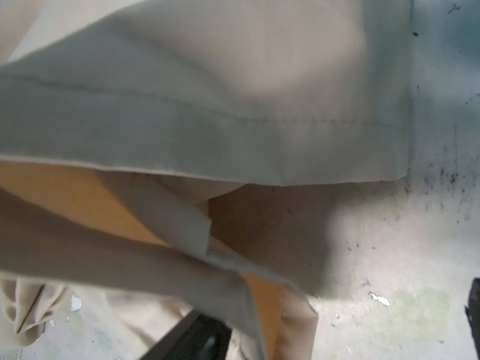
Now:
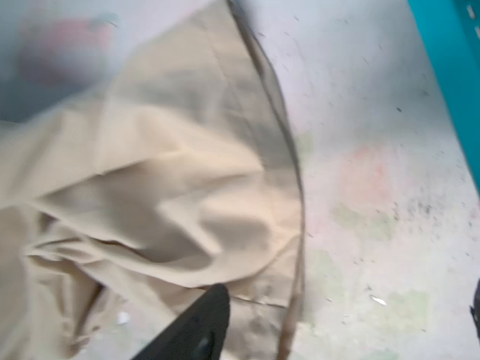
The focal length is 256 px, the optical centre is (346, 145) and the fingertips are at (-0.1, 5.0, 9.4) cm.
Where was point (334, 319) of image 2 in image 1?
[321, 320]
